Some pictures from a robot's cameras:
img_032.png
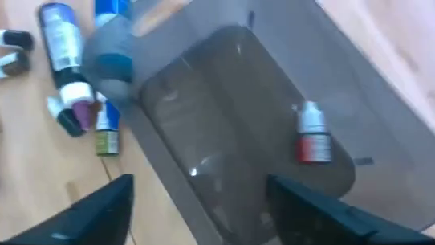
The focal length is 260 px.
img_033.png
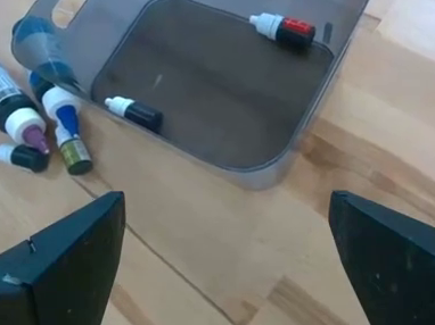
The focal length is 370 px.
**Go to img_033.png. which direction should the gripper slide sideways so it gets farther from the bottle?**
Right.

